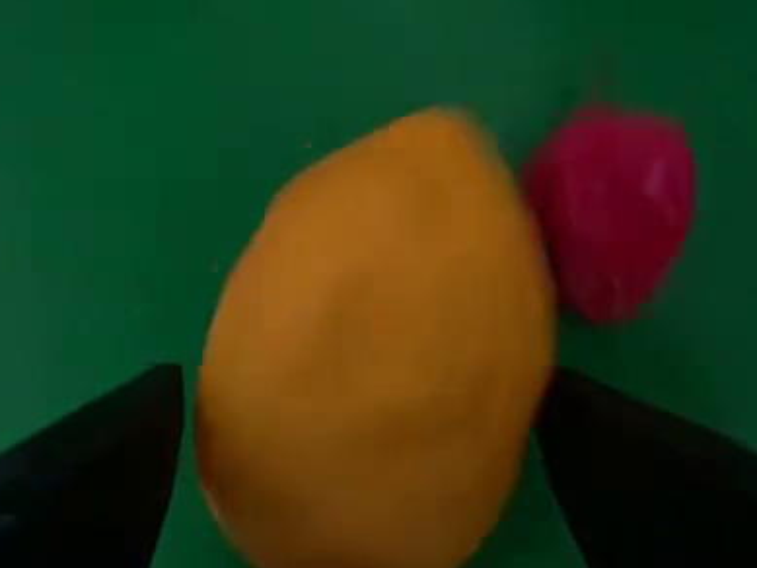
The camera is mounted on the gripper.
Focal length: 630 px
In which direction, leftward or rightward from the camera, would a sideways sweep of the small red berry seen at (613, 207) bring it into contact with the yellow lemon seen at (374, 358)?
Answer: leftward
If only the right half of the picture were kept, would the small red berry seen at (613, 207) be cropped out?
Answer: no
